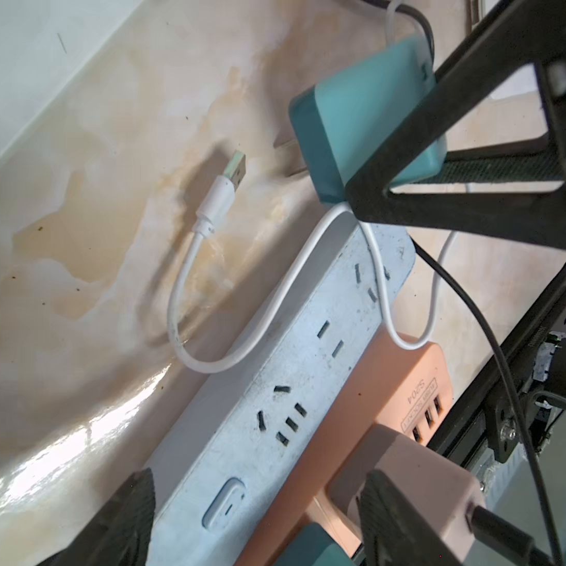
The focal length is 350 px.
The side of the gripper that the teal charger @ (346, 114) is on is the right.
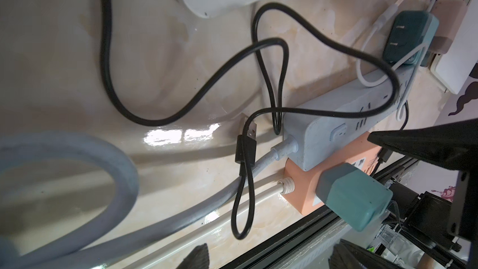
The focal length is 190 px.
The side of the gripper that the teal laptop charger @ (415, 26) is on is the right.
